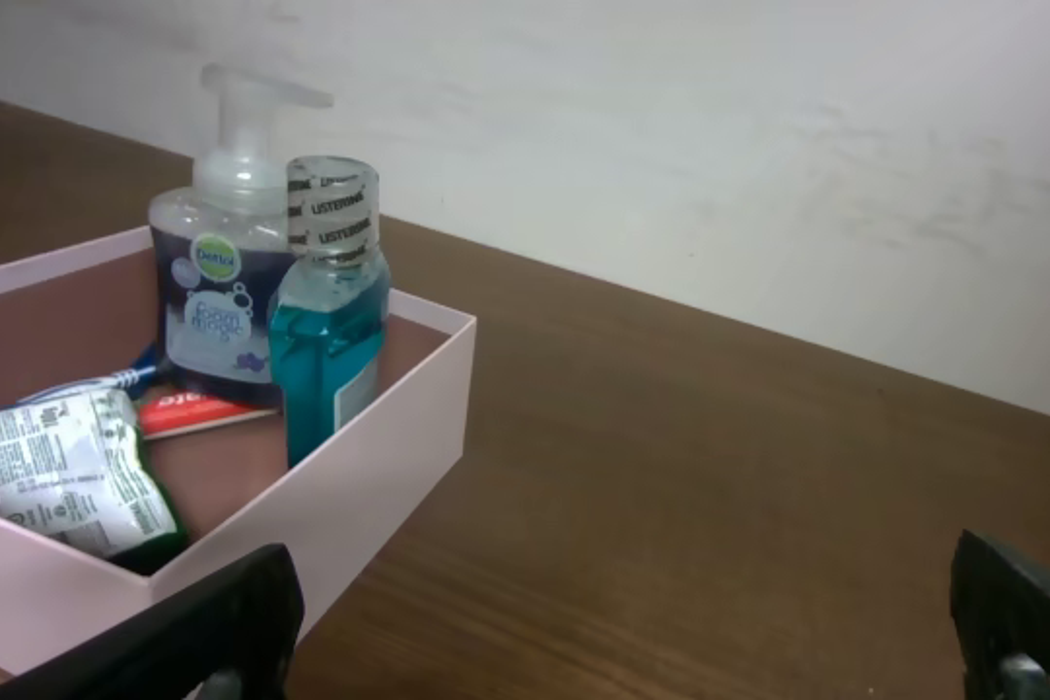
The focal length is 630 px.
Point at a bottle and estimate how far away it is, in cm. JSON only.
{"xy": [327, 317], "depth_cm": 23.1}
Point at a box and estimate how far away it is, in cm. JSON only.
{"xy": [69, 298], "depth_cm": 31.1}
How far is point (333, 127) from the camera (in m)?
0.662
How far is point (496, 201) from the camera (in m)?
0.646
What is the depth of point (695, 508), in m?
0.374
